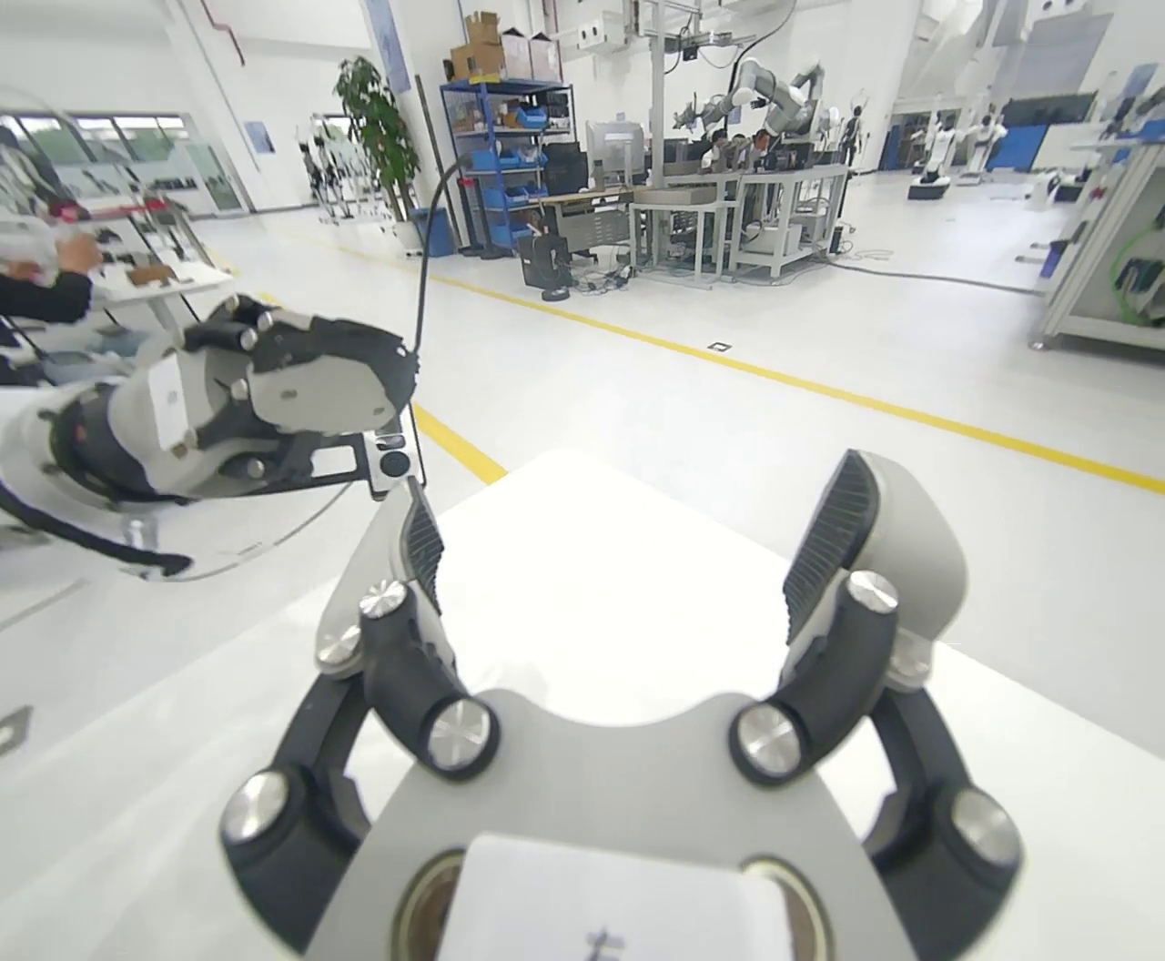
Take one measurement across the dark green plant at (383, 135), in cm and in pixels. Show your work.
True size ≈ 52.4 cm
Edges: (361, 145), (406, 126)
Size in pixels = √((406 − 361)² + (145 − 126)²) = 49 px
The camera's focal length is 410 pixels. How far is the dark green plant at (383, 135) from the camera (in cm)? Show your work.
Distance from the camera = focal length × true size / size in pixels = 410 × 52.4 / 49 = 438.4 cm
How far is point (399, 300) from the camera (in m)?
3.552
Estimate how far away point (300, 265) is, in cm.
445.9
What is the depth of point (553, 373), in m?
2.367
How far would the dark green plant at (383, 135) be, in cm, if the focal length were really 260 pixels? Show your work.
Distance from the camera = focal length × true size / size in pixels = 260 × 52.4 / 49 = 278.0 cm
